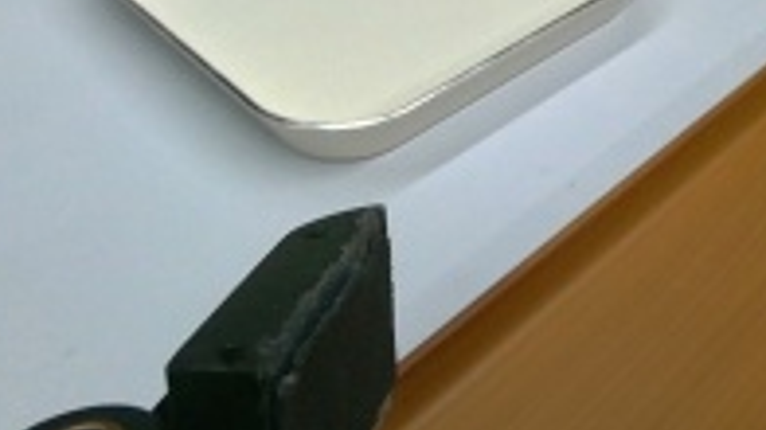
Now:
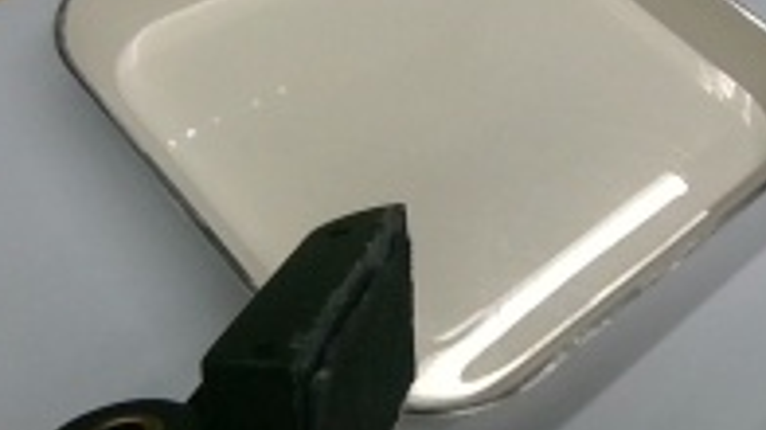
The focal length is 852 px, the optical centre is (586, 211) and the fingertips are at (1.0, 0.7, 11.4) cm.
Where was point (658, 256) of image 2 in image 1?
[517, 41]
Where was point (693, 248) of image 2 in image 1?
[542, 33]
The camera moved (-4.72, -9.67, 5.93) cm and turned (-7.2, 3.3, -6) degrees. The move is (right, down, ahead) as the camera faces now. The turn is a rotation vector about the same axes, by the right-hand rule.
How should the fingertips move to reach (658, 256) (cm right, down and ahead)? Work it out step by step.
In image 1: (517, 41)
Lens distortion: small
With the camera's turn undone = (517, 41) rotated by (7.2, -3.3, 6) degrees = (489, -84)
Parallax in y = -84 − 256 = -340 px
Pixels from centre = -84 − 211 = -295 px
Depth = (focal length × move down − pixels from centre × move ahead) / parallax = (852 × (-9.67) − (-295) × 5.93) / (-340) = (-8238.84 − (-1749.35)) / (-340) = -6489.49 / (-340) = 19.1 cm
Right of the camera = (x − centre x) × depth / focal length = (658 − 586) × 19.1 / 852 = 1.6 cm
Down from the camera = (y − centre y) × depth / focal length = (256 − 211) × 19.1 / 852 = 1.0 cm
Offset = (right, down, depth) − fingertips = (1.6, 1.0, 19.1) − (1.0, 0.7, 11.4) = (0.6, 0.3, 7.7) cm
If I closed now, would that point be between the fingertips? no
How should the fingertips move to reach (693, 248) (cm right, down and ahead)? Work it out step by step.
In image 1: (542, 33)
Lens distortion: small
With the camera's turn undone = (542, 33) rotated by (7.2, -3.3, 6) degrees = (516, -90)
Parallax in y = -90 − 248 = -338 px
Pixels from centre = -90 − 211 = -301 px
Depth = (focal length × move down − pixels from centre × move ahead) / parallax = (852 × (-9.67) − (-301) × 5.93) / (-338) = (-8238.84 − (-1784.93)) / (-338) = -6453.91 / (-338) = 19.1 cm
Right of the camera = (x − centre x) × depth / focal length = (693 − 586) × 19.1 / 852 = 2.4 cm
Down from the camera = (y − centre y) × depth / focal length = (248 − 211) × 19.1 / 852 = 0.8 cm
Offset = (right, down, depth) − fingertips = (2.4, 0.8, 19.1) − (1.0, 0.7, 11.4) = (1.4, 0.1, 7.7) cm
If I closed now, would that point be between the fingertips? no
